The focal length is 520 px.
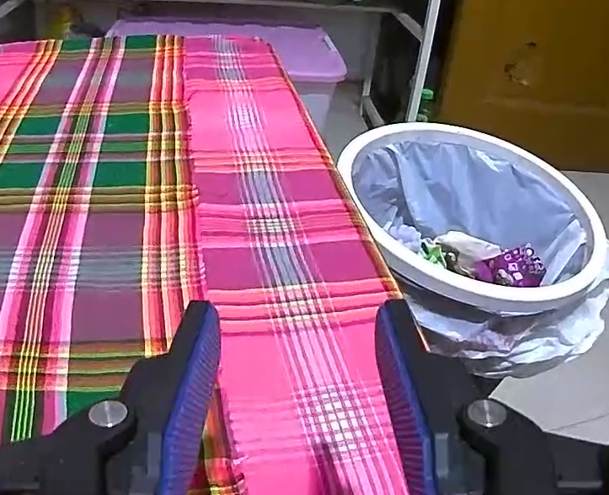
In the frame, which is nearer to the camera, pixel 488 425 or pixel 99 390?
pixel 488 425

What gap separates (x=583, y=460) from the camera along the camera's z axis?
6.9cm

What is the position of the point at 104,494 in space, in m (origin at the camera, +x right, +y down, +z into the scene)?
(-0.028, 0.037, 0.065)

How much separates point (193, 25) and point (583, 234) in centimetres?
106.8

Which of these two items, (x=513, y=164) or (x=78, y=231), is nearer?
(x=78, y=231)

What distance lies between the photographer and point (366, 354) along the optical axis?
9.62 inches

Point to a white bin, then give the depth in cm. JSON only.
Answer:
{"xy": [510, 307], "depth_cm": 33.1}

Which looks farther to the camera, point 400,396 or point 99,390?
point 99,390

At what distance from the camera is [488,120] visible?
133.3 centimetres

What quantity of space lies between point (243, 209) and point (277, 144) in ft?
0.286

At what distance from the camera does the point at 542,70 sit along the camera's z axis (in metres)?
1.256

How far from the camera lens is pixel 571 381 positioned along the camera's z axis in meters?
0.876

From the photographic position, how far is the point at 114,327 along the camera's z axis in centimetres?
23.7

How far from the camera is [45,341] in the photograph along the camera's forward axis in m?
0.222

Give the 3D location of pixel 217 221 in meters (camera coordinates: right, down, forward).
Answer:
(-0.052, -0.015, 0.309)

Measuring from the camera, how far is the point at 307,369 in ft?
0.768

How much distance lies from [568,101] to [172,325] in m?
1.446

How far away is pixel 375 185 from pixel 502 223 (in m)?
0.142
